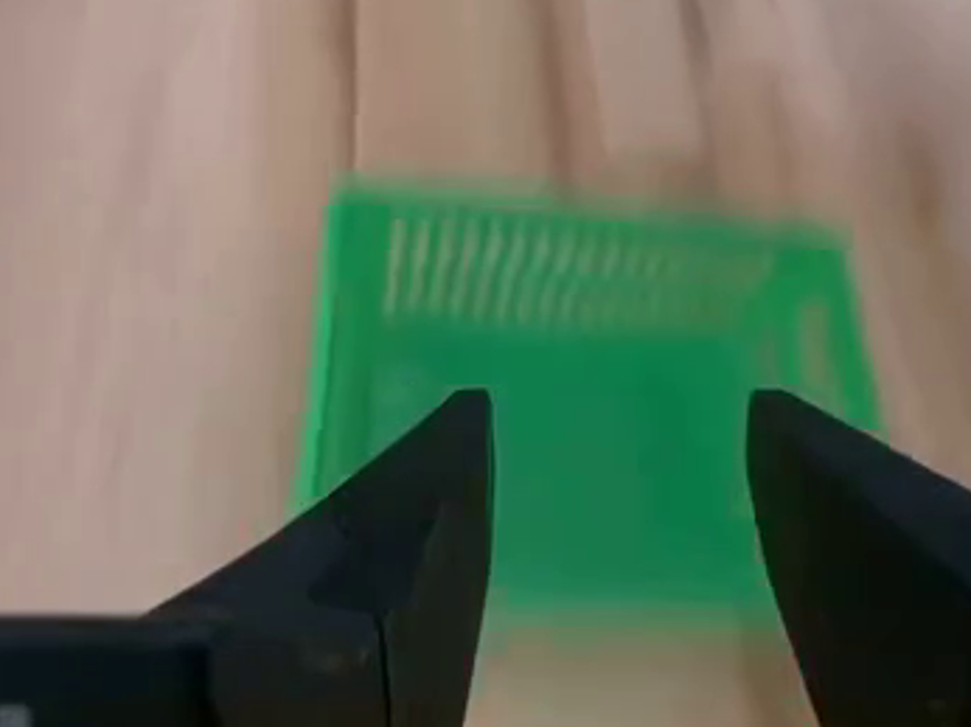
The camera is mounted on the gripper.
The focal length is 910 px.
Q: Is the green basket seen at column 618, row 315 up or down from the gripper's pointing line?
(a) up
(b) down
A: (b) down
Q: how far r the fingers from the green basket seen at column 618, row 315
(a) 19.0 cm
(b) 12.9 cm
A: (a) 19.0 cm
